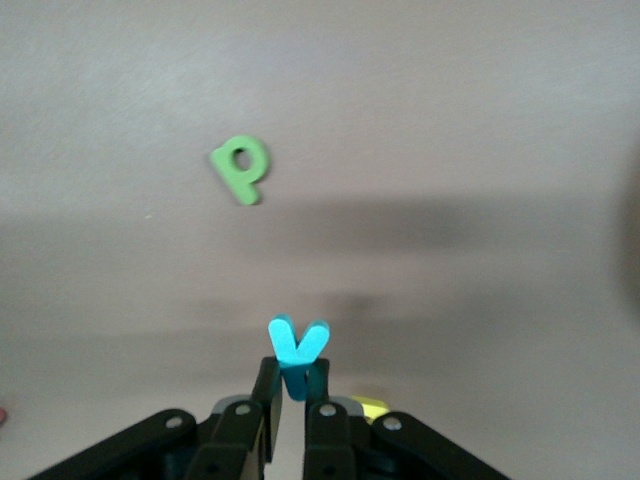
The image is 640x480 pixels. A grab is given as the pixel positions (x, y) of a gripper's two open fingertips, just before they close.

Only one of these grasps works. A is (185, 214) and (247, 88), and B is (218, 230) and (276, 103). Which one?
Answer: B

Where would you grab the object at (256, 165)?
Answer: [[212, 192], [285, 143]]

